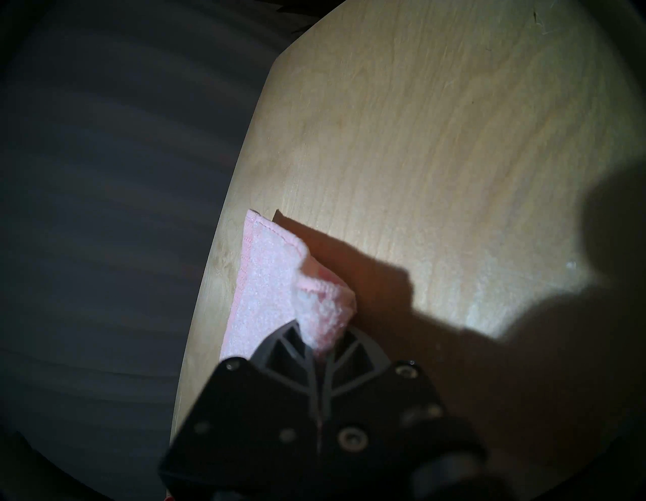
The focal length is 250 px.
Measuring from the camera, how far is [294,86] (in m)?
0.26

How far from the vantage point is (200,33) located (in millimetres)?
667

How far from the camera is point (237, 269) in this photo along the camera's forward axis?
27.6 centimetres

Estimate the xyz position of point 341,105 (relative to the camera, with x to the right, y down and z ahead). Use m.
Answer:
(0.016, -0.105, 0.173)

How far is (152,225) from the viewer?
800 mm

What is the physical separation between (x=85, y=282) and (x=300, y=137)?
38.64 inches

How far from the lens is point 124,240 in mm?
766

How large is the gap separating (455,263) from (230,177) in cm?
91.6

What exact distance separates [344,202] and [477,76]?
0.09 metres

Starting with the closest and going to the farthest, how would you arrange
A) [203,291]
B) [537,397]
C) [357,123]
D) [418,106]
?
[537,397] → [418,106] → [357,123] → [203,291]

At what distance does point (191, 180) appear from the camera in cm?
81.7

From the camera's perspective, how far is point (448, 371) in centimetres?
8.0

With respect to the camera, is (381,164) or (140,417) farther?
(140,417)

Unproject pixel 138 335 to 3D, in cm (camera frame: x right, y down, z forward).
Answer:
(-71.5, 34.6, 87.6)

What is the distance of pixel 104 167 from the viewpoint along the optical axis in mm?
667

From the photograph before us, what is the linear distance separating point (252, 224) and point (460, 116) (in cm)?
16.9

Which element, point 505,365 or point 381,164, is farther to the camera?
point 381,164
